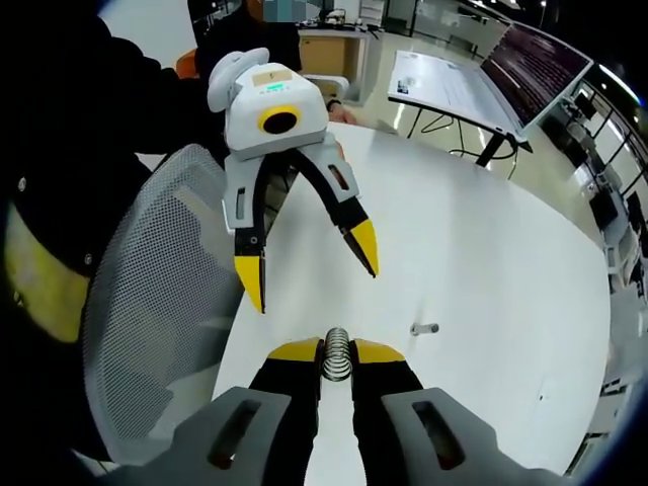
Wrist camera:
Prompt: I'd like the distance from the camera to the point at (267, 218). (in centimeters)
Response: Depth: 32.2 centimetres.

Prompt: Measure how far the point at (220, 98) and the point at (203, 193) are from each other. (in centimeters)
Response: Roughly 14.2 centimetres.

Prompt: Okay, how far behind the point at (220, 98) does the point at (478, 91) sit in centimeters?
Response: Looks like 18.1 centimetres.

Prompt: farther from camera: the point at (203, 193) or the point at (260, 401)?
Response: The point at (203, 193), by depth.

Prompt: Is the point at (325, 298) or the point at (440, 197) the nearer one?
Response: That's the point at (325, 298).

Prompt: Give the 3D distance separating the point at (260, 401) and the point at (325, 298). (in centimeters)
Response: Straight line: 22.4 centimetres.

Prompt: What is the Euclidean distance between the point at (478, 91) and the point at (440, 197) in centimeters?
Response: approx 27.7 centimetres

